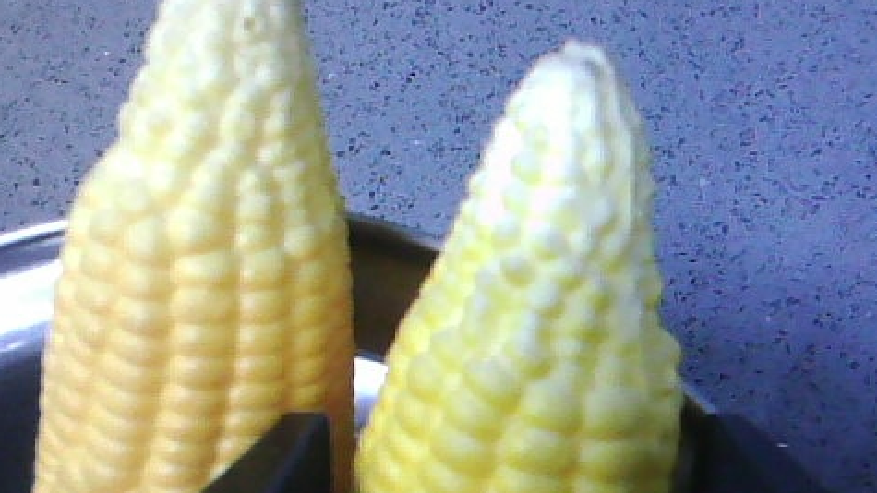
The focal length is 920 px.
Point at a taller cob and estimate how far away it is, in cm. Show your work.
Position in the image: (189, 303)
Edges: (61, 260), (350, 284)
Size in the image = sqrt((350 - 61)^2 + (284 - 260)^2) = 290 px
Real size: about 3.5 cm
Distance = focal length * real size / size in the image = 920 * 3.5 / 290 = 11.1 cm
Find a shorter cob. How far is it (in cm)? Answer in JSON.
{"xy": [528, 394], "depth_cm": 9.6}
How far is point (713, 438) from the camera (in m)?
0.11
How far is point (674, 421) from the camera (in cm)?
10.6
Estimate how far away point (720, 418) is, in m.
0.12
